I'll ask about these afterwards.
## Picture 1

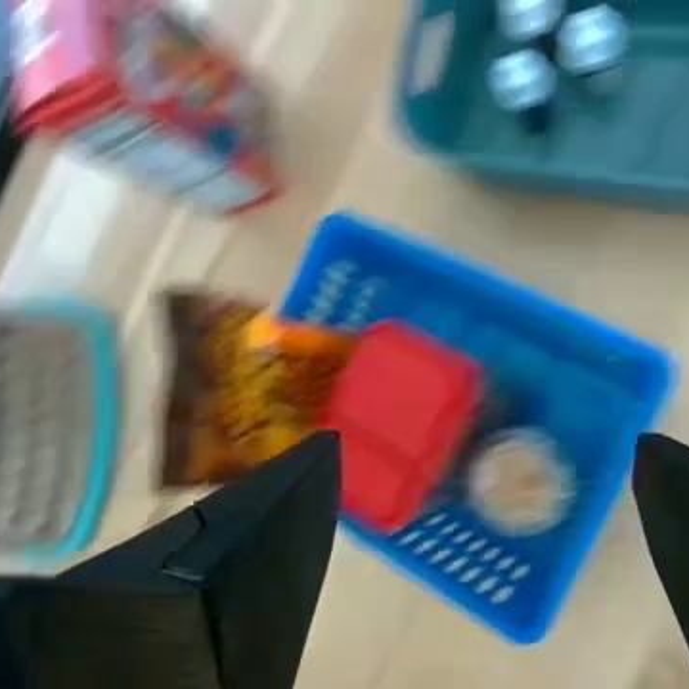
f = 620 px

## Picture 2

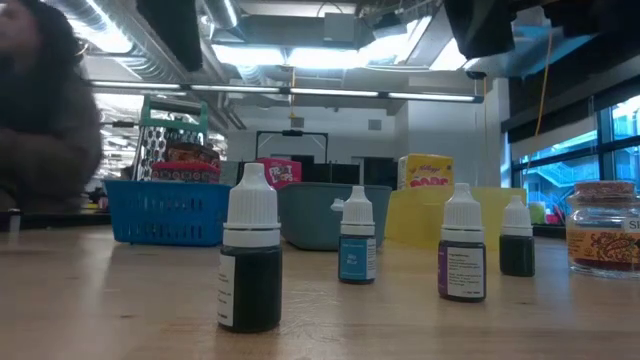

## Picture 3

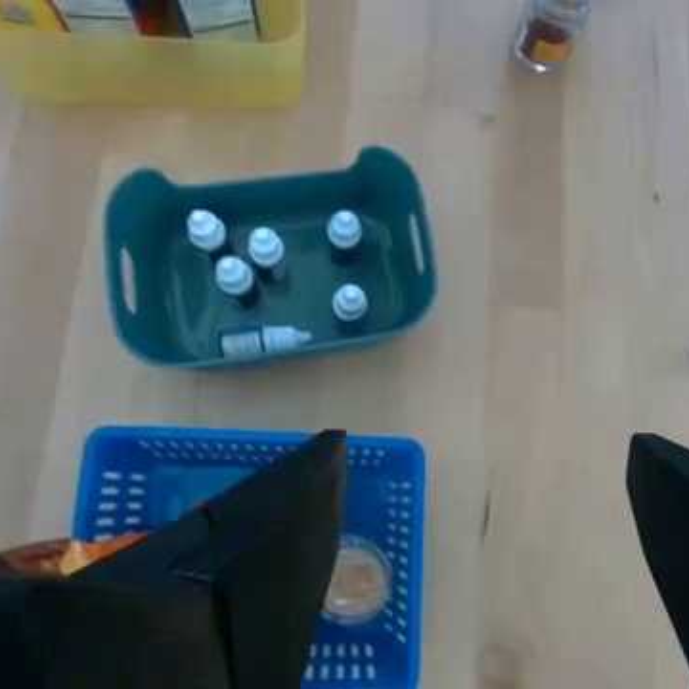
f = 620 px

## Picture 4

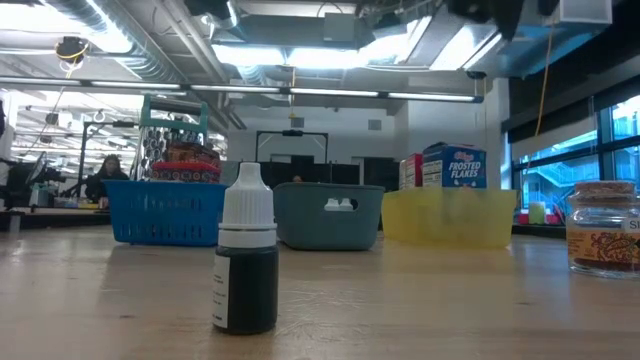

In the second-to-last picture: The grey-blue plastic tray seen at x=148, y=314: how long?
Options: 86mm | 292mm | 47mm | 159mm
159mm

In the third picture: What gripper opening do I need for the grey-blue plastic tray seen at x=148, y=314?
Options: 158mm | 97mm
97mm

